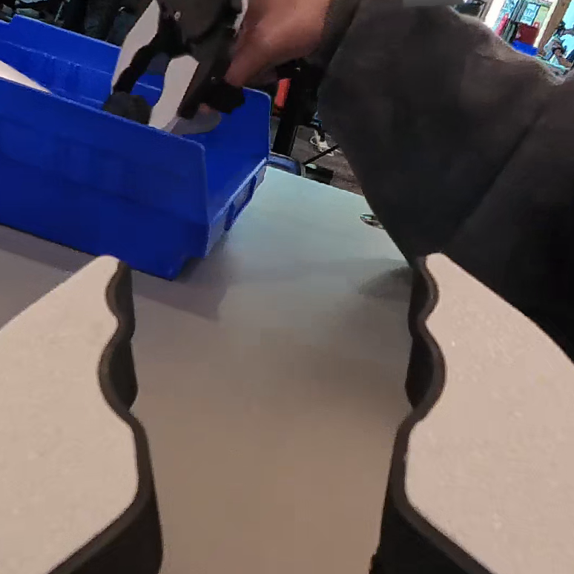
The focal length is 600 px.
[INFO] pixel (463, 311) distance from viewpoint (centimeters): 10.6
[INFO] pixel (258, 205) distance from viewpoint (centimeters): 58.5
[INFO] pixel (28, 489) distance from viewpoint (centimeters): 7.2
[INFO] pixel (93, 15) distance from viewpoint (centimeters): 212.1
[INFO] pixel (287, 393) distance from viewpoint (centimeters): 33.7
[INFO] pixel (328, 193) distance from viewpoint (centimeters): 68.4
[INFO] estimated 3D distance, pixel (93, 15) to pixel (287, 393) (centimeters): 216.1
